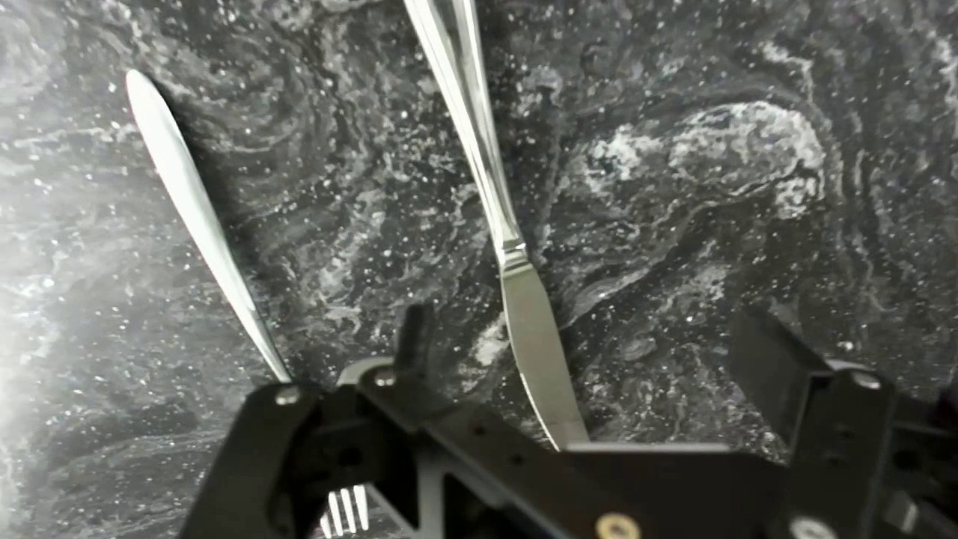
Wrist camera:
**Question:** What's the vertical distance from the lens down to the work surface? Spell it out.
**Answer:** Twenty centimetres.

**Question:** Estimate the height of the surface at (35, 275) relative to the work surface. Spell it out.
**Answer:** Zero centimetres.

